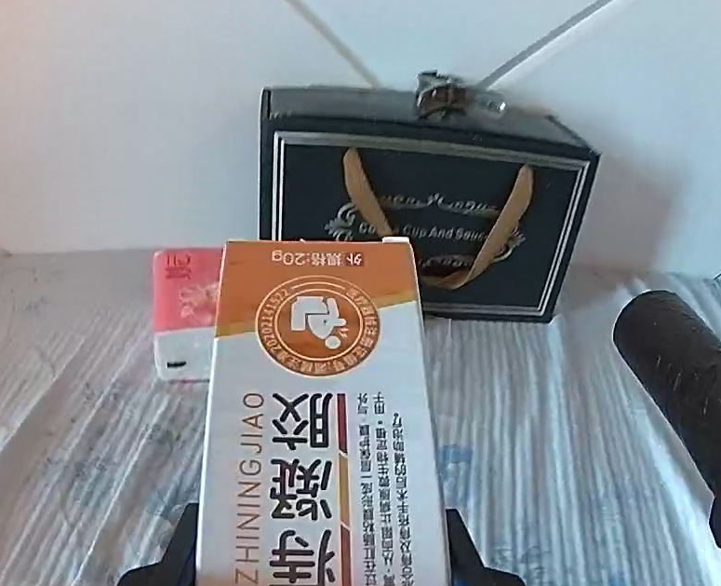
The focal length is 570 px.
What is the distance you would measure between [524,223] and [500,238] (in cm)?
2.9

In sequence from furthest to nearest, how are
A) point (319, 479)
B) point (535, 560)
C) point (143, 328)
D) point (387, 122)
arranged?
1. point (143, 328)
2. point (387, 122)
3. point (535, 560)
4. point (319, 479)

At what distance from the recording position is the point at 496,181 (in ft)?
1.470

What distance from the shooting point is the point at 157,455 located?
35.6cm

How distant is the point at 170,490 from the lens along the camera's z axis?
33.4 centimetres

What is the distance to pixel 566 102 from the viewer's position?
0.545 m

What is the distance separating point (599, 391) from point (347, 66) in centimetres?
36.7

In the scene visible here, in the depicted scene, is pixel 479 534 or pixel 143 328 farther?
pixel 143 328

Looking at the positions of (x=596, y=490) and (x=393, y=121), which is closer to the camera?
(x=596, y=490)

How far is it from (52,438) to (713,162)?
74.1 cm

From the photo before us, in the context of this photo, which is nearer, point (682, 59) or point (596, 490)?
point (596, 490)

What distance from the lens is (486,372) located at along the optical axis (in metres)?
0.467

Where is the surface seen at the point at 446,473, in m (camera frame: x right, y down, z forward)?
(0.059, 0.121, 0.372)

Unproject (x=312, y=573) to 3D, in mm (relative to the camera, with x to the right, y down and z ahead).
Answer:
(-7, 40, 76)

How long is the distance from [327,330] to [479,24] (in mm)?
490

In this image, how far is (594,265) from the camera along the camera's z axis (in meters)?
0.654

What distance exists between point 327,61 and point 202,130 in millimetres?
135

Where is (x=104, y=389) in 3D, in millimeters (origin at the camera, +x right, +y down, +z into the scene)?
(-194, 70, 400)

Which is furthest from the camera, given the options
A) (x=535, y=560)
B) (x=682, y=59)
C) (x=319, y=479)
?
(x=682, y=59)

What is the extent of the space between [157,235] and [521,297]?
14.58 inches

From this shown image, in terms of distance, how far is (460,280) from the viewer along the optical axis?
490mm

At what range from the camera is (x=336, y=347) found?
3.97 inches

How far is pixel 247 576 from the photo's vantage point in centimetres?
7.6
